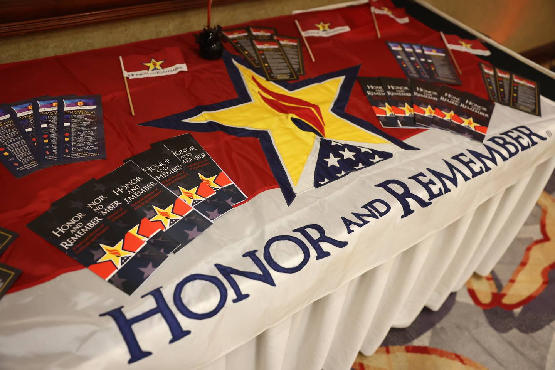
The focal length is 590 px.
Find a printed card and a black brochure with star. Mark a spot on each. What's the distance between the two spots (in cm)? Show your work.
Printed card: pixel (156, 203), depth ~ 113.7 cm
Black brochure with star: pixel (97, 243), depth ~ 105.9 cm
Gap across the image ~ 11.4 cm
Depth gap = 113.7 - 105.9 = 7.8 cm
Total distance = sqrt(gap across the image**2 + depth gap**2) = sqrt(11.4**2 + 7.8**2) = 13.8 cm
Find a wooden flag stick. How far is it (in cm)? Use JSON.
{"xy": [126, 86], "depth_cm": 135.7}
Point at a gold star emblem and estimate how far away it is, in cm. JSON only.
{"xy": [280, 117], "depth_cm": 142.2}
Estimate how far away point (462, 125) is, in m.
1.49
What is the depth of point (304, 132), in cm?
139.0
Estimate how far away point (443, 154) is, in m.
1.40
